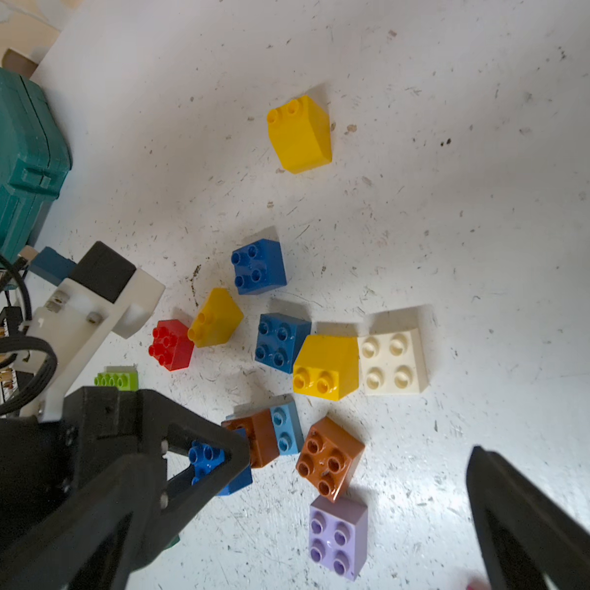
My hand camera: how far up or down to the lilac brick at (336, 521) from my aim? Answer: 118 mm down.
If the hand keeps moving straight where it points, how far until the fingertips are level with the lilac brick at (336, 521)? Answer: Roughly 58 mm ahead of the tips.
Under 200 mm from my fingertips to the white lego brick at (391, 353)? Yes or no? Answer: yes
Right or left: which way to slide the gripper toward the lilac brick at (336, 521)? Answer: Hmm, right.
